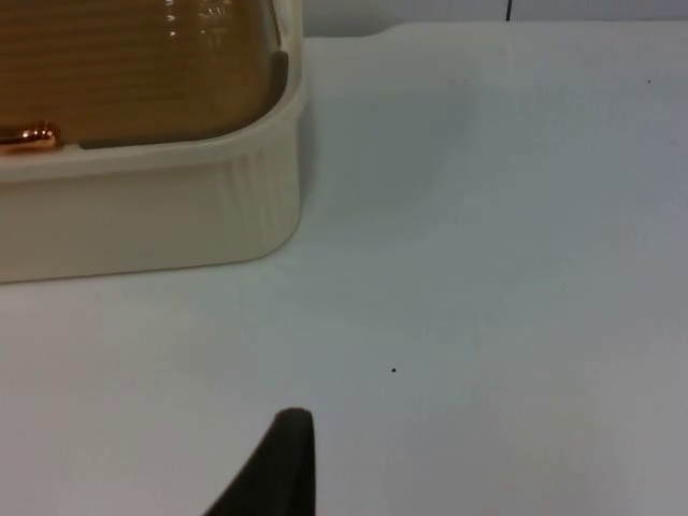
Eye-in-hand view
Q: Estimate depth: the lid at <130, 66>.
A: 0.394 meters.
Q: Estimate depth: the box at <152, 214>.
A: 0.459 meters.
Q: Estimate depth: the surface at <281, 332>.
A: 0.477 meters.
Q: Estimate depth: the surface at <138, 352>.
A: 0.474 meters.
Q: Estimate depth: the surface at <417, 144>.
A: 0.606 meters.
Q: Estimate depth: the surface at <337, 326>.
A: 0.479 meters.
